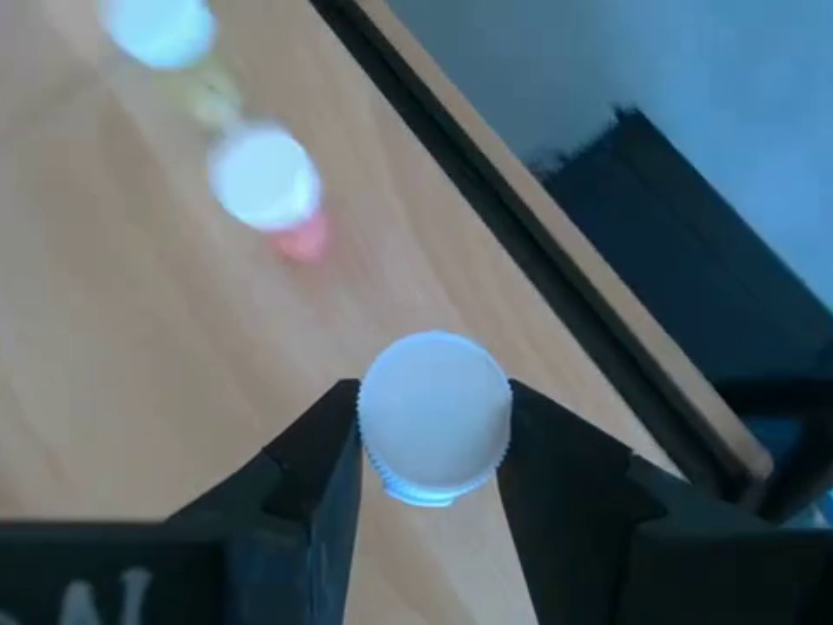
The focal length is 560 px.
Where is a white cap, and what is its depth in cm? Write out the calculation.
Location: (264, 181)
Opposite edges: (222, 207), (305, 152)
Apparent span = √((305 - 222)² + (207 - 152)²) = 100 px
Physical span ≈ 2.7 cm
Distance from the camera = focal length · physical span / apparent span = 560 · 2.7 / 100 = 15.1 cm
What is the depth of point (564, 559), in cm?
7.3
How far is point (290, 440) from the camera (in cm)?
7.7
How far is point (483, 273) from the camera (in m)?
0.206
